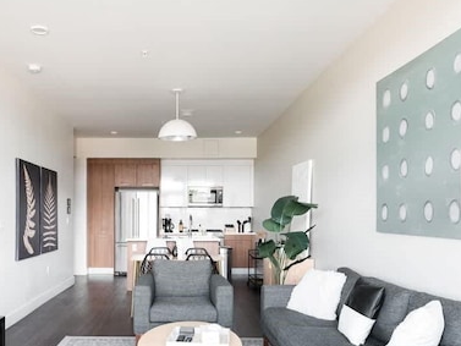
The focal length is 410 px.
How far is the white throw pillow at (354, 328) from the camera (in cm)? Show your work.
Endpoints: (339, 314), (370, 331)
Actual span ~ 24.8 cm
Apparent span = sqrt((370 - 339)**2 + (331 - 314)**2) = 35 px
Distance = focal length * actual span / apparent span = 410 * 24.8 / 35 = 290.5 cm
